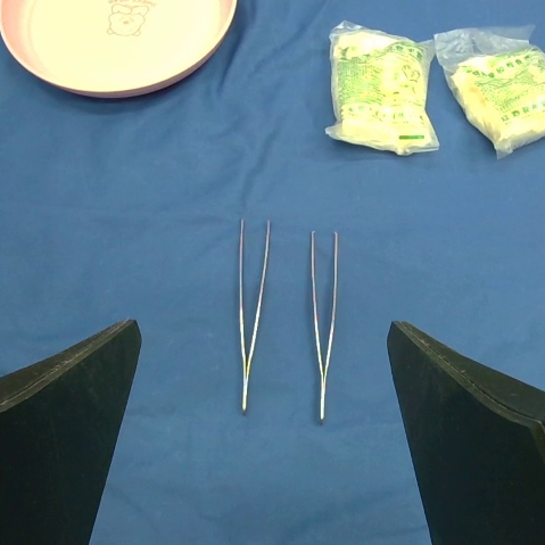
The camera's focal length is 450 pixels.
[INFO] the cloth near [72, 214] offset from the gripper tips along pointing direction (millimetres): 171
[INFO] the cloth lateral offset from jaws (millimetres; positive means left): 152
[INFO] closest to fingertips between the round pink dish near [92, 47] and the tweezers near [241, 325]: tweezers
